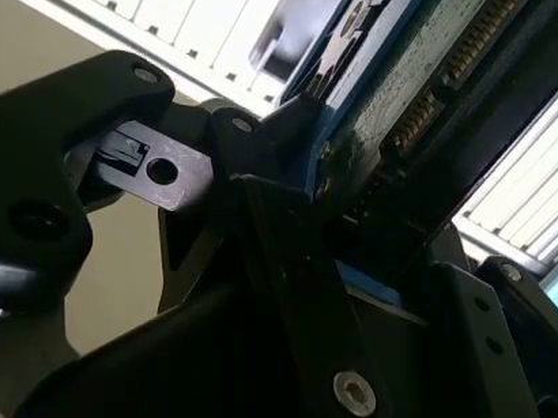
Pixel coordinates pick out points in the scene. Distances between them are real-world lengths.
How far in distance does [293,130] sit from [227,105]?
22mm

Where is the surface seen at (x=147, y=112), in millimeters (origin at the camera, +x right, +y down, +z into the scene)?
(-26, -19, 107)

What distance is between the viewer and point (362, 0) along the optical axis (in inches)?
6.59

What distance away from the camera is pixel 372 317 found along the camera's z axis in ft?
0.314

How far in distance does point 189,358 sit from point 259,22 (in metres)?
0.439

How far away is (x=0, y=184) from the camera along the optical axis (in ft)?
0.244

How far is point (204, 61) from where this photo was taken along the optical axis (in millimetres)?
500

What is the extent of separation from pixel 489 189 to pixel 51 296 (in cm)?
51.7

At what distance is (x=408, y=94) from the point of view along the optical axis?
10.6cm

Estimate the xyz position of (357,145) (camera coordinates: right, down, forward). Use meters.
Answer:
(0.018, -0.014, 0.120)

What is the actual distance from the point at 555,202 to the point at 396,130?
492mm

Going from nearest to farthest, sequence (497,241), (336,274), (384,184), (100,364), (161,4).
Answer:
(100,364)
(336,274)
(384,184)
(161,4)
(497,241)

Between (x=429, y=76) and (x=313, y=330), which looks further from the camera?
(x=429, y=76)

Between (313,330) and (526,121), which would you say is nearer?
(313,330)

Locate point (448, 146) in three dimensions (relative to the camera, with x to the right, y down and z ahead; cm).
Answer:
(3.3, -1.2, 10.3)

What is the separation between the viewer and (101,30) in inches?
19.59

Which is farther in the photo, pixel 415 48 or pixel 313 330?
pixel 415 48

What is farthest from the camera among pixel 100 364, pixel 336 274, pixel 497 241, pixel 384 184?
pixel 497 241

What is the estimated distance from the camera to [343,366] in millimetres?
72

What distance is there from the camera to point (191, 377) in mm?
71

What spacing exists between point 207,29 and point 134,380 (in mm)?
455

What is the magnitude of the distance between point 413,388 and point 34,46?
60.38 inches

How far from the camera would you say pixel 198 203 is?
11.3 cm
